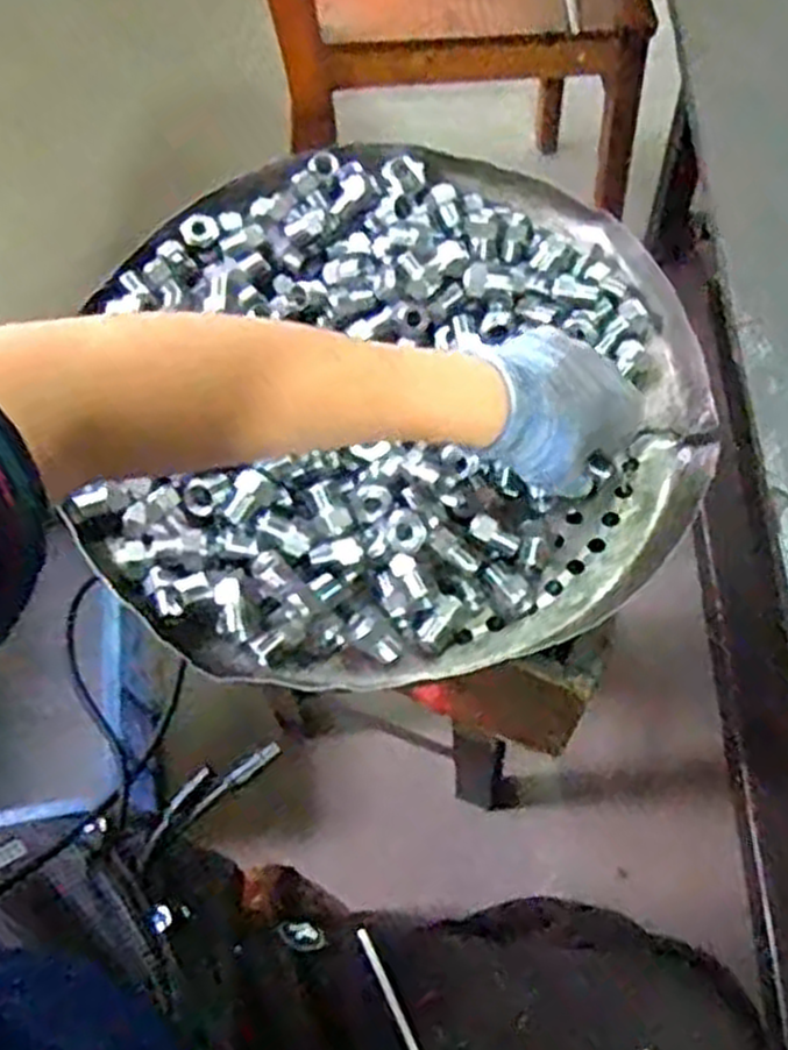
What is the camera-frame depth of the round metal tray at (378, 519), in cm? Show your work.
Edges: (64, 506), (702, 502)
Actual span across the line of sight ≈ 38.9 cm
Span in pixels = √((702 − 64)² + (506 − 502)²) = 638 px
Focal length ≈ 930 px
Depth = focal length × actual span / span in pixels = 930 × 38.9 / 638 = 56.7 cm
